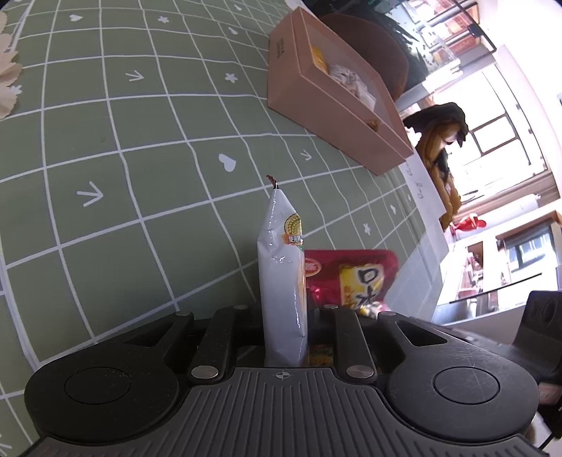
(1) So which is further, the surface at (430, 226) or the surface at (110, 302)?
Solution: the surface at (430, 226)
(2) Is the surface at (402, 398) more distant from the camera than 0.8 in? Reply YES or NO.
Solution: YES
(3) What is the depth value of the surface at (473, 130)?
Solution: 130.0 in
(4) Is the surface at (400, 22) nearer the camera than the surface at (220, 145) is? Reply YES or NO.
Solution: NO
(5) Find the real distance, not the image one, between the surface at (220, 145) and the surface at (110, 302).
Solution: 5.3 in
